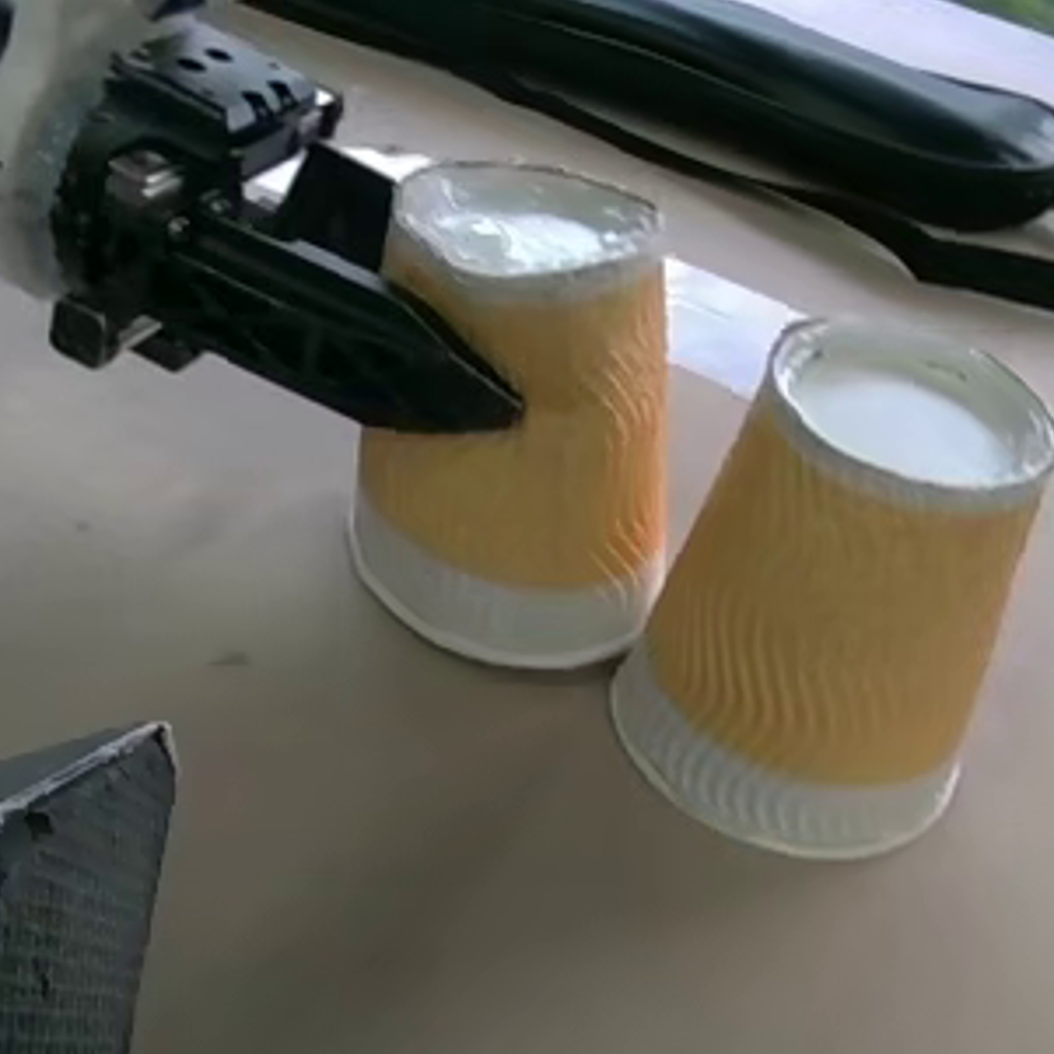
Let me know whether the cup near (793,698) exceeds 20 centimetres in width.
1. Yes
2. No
2
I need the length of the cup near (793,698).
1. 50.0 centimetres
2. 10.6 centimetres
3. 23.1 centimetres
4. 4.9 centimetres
2
